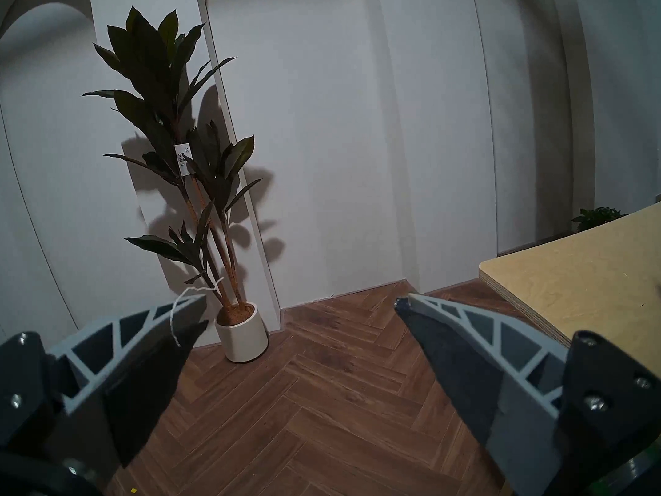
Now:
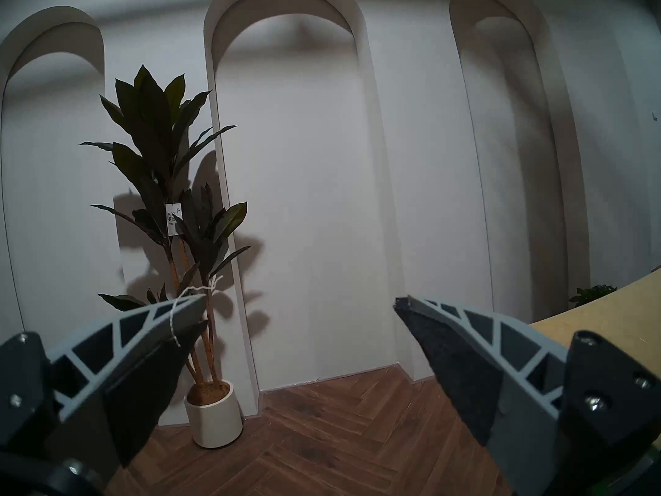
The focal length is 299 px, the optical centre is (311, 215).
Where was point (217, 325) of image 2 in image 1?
[237, 253]
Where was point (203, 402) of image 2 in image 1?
[231, 323]
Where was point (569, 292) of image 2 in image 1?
[573, 212]
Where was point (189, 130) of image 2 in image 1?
[187, 67]
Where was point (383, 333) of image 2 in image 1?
[391, 252]
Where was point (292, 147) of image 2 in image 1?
[293, 73]
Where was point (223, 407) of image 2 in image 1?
[249, 326]
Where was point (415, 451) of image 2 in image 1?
[421, 357]
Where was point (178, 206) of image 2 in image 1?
[186, 146]
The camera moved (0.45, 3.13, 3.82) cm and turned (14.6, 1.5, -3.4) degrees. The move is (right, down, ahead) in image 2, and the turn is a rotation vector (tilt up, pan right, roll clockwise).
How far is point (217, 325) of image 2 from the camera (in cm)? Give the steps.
Match in image 1: (237, 253)
Lens distortion: small
Corrected for the turn = (237, 253) rotated by (-14.6, -1.5, 3.4) degrees = (219, 330)
Disparity in y = 330 - 325 = 5 px, too small to triangulate
Depth ≈ 133.7 cm
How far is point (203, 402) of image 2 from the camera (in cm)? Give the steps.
Match in image 1: (231, 323)
Lens distortion: too large to triangulate
Depth ≈ 117.9 cm
